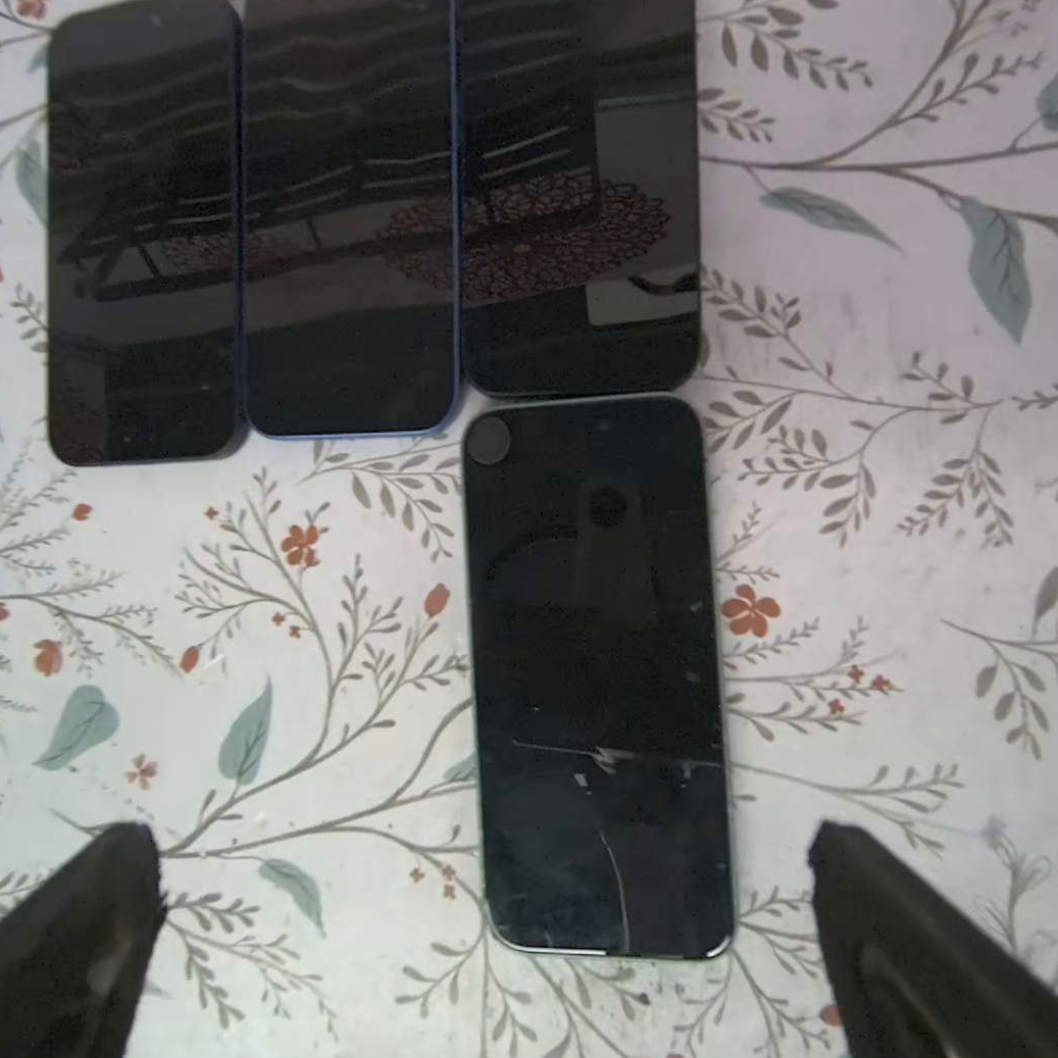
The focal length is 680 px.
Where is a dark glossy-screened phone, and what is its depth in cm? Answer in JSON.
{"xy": [580, 77], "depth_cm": 21.1}
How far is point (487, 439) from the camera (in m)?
0.209
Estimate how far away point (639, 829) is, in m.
0.195
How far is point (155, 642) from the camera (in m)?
0.230
